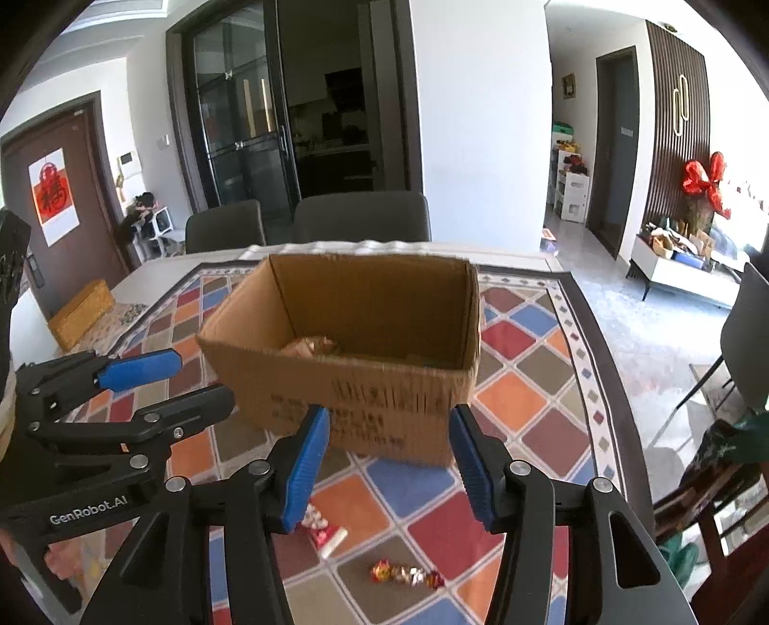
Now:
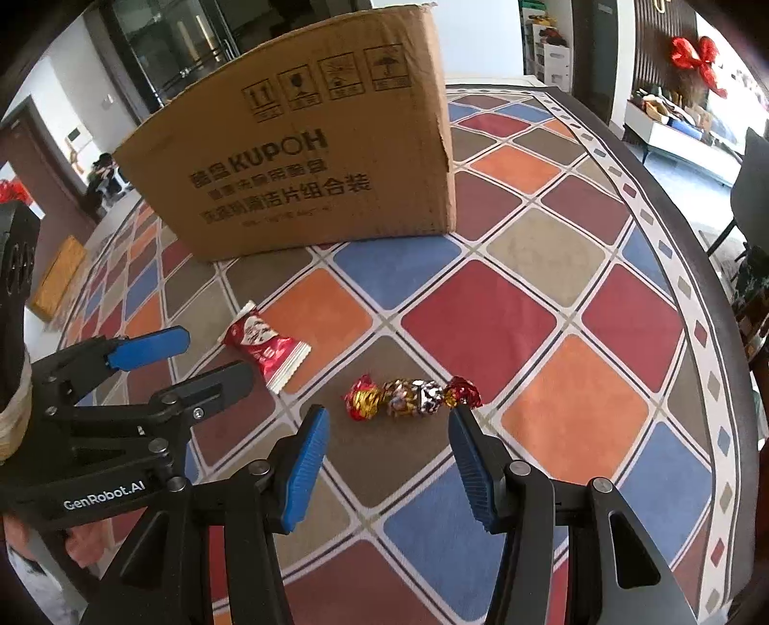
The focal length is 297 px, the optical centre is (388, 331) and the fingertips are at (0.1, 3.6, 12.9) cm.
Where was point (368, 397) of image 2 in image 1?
[383, 570]
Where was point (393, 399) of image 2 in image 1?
[398, 576]
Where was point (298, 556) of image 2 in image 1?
out of view
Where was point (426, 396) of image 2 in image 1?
[416, 579]
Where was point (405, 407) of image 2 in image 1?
[404, 581]
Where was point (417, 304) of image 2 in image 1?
[420, 518]
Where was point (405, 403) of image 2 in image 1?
[404, 579]
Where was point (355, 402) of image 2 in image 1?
[375, 571]
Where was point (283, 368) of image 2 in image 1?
[329, 543]
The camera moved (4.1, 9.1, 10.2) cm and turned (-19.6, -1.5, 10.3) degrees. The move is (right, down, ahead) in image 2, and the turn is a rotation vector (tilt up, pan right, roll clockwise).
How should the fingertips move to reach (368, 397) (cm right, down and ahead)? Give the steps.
Match in image 1: (383, 570)
Lens distortion: too large to triangulate
Estimated depth ≈ 13.7 cm
Right of the camera = (x - centre x) × depth / focal length = (368 - 388) × 13.7 / 297 = -0.9 cm
Down from the camera = (y - centre y) × depth / focal length = (397 - 331) × 13.7 / 297 = 3.0 cm
From the fingertips = (right, down, depth) - fingertips = (-0.9, 3.0, 13.7) - (0.1, 3.6, 12.9) = (-1.0, -0.6, 0.8) cm
Would closing now pinch that exact spot? maybe
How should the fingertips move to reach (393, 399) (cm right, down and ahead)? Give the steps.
Match in image 1: (398, 576)
Lens distortion: too large to triangulate
Estimated depth ≈ 13.1 cm
Right of the camera = (x - centre x) × depth / focal length = (393 - 388) × 13.1 / 297 = 0.2 cm
Down from the camera = (y - centre y) × depth / focal length = (399 - 331) × 13.1 / 297 = 3.0 cm
From the fingertips = (right, down, depth) - fingertips = (0.2, 3.0, 13.1) - (0.1, 3.6, 12.9) = (0.1, -0.6, 0.2) cm
Would closing now pinch that exact spot? yes
